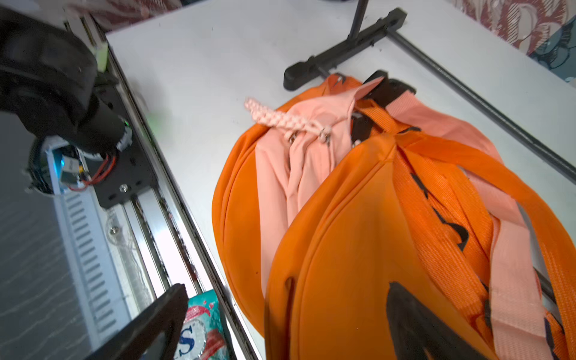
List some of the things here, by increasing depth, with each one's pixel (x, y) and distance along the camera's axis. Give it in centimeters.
- orange backpack: [406, 339], 8.1 cm
- teal snack packet: [202, 337], 20.4 cm
- black metal stand: [300, 73], 34.8 cm

